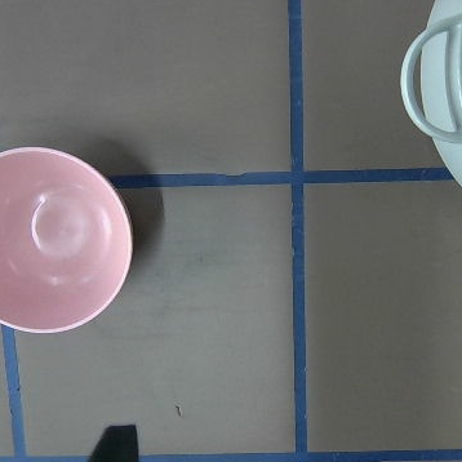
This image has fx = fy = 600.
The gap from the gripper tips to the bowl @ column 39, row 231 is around 37.2 centimeters.
